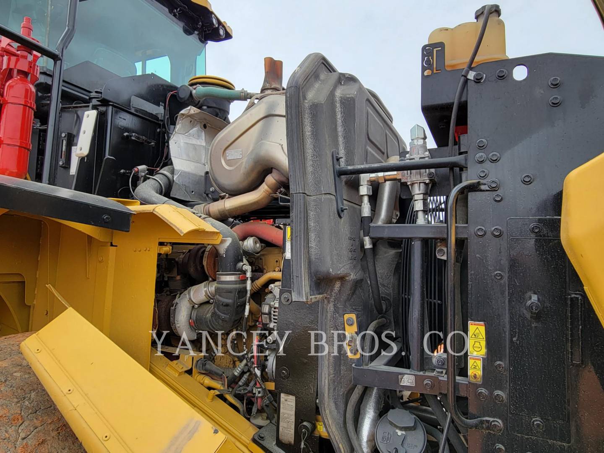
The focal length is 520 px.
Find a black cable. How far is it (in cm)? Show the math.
Pixel: (464, 84)
Edge pixels: (451, 186), (487, 5)
Size in pixels = √((487 − 451)² + (186 − 5)²) = 185 px
Real size ≈ 43.9 cm
Depth = focal length × real size / size in pixels = 520 × 43.9 / 185 = 123.4 cm
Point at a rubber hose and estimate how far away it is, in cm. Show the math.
Pixel: (372, 270)
Edge pixels: (363, 217), (379, 313)
Size in pixels = √((379 − 363)² + (313 − 217)²) = 97 px
Real size ≈ 26.4 cm
Depth = focal length × real size / size in pixels = 520 × 26.4 / 97 = 141.5 cm
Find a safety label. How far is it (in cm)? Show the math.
Pixel: (287, 418)
Edge pixels: (287, 394), (287, 443)
Size in pixels = 443 − 394 = 49 px
Real size ≈ 14.4 cm
Depth = focal length × real size / size in pixels = 520 × 14.4 / 49 = 152.8 cm
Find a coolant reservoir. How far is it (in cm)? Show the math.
Pixel: (467, 40)
Edge pixels: (428, 42), (505, 31)
Size in pixels = √((505 − 428)² + (42 − 31)²) = 78 px
Real size ≈ 20.5 cm
Depth = focal length × real size / size in pixels = 520 × 20.5 / 78 = 136.7 cm
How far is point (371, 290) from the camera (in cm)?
140.9
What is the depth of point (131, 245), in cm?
175.7
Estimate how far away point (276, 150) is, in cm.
181.9
